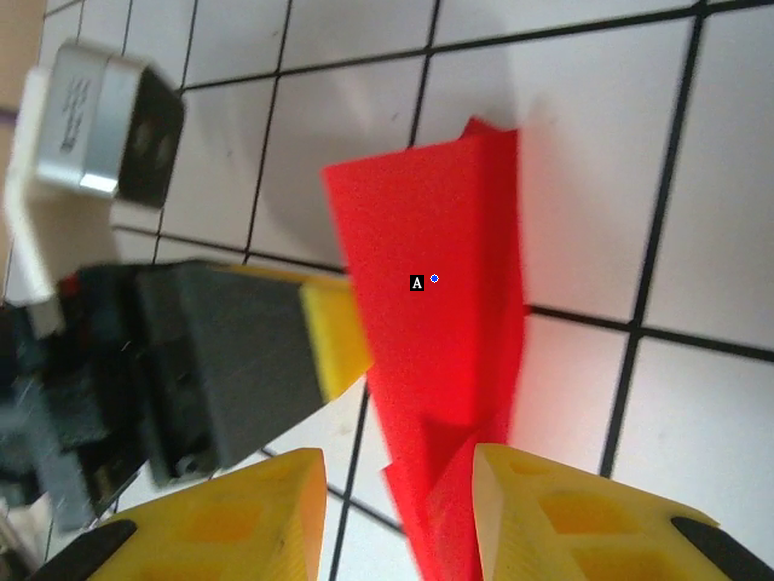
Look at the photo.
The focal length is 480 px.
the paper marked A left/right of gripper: Right.
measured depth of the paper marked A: 14.8 cm.
